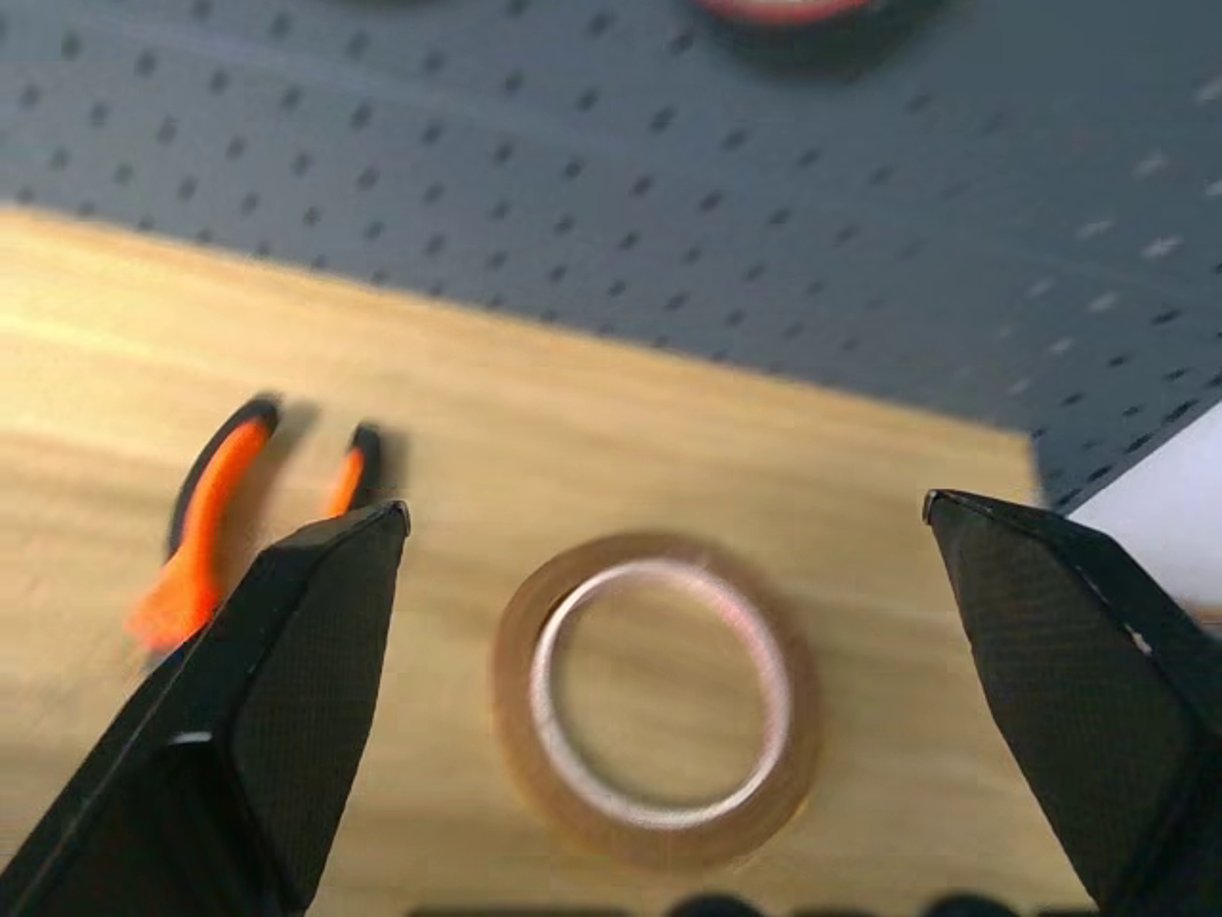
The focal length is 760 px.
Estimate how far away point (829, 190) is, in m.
0.252
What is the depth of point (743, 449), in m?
0.309
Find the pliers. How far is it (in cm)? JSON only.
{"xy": [184, 600], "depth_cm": 21.8}
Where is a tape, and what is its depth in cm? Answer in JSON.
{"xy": [652, 835], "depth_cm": 22.3}
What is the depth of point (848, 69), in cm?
21.9
